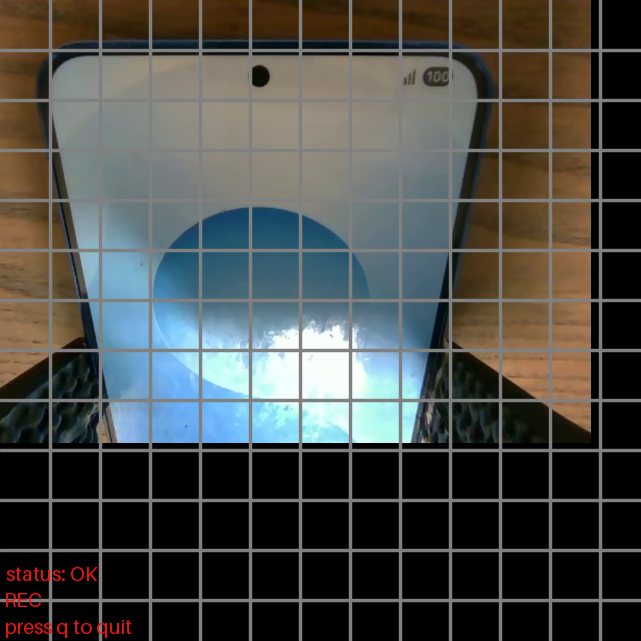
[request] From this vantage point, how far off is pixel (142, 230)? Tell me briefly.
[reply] 7.3 centimetres from the camera.
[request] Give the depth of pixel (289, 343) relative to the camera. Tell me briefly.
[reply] Its depth is about 8.4 centimetres.
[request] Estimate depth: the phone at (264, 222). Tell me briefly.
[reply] Looks like 7.3 centimetres.
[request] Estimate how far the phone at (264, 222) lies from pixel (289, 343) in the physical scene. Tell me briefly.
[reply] That's roughly 2.8 centimetres.
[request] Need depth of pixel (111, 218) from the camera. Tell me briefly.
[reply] I'd estimate 7.1 centimetres.
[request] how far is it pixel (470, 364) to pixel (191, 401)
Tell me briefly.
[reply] Roughly 6.1 centimetres.
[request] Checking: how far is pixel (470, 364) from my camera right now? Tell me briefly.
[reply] It's 8.4 centimetres away.
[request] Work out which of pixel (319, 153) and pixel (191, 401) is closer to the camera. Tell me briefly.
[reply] Pixel (319, 153), by the look of it.
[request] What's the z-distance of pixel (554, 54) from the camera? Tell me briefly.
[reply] It's roughly 7.2 centimetres from the lens.
